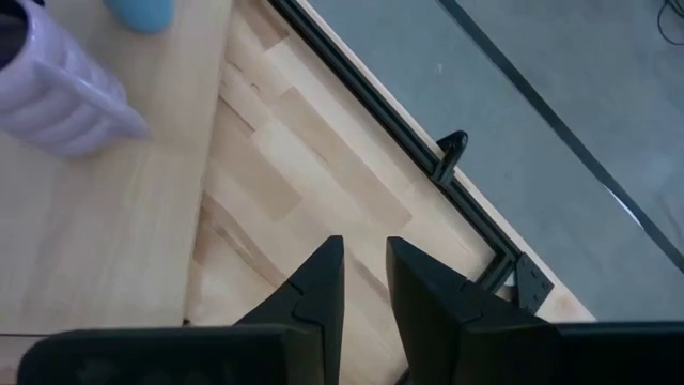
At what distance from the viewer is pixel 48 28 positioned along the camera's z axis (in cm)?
21.3

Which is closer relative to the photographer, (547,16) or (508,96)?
(508,96)

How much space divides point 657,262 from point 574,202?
53.7 centimetres

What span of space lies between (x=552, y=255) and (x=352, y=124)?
1.426m

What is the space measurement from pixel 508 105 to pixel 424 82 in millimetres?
423

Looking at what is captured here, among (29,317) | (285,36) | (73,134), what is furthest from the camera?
(285,36)

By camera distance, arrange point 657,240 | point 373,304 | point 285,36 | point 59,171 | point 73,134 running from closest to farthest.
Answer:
point 73,134
point 59,171
point 373,304
point 285,36
point 657,240

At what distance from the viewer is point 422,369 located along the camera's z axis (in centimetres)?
8.0

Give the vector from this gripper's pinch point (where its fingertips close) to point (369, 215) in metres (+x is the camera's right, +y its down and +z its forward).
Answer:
(0.024, 0.011, 0.316)

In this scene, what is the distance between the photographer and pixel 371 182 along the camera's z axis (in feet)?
1.423

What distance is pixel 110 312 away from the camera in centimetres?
30.4

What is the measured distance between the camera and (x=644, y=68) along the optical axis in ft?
6.127

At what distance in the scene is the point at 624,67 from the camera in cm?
182.8

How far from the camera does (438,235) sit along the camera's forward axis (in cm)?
44.4

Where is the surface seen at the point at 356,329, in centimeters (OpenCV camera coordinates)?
(1.8, 15.9, 39.8)

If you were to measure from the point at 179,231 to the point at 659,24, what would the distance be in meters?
2.739

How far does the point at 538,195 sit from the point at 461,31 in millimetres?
814

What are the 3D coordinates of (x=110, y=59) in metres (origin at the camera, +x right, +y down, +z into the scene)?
(-0.228, -0.131, 0.342)

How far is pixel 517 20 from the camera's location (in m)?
1.695

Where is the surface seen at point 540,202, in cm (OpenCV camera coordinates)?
(88.0, 4.9, 152.5)

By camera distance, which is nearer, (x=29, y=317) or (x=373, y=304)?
(x=29, y=317)

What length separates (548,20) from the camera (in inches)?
68.85

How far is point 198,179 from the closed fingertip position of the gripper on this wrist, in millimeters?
279

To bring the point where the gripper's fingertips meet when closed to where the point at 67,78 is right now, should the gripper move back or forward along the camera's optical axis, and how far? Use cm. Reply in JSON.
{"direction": "forward", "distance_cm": 11.0}

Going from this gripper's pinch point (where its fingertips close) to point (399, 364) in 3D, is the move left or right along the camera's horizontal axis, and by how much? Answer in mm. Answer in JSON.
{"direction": "right", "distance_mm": 57}

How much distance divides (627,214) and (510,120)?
2.472 feet

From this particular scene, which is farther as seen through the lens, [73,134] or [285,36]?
[285,36]
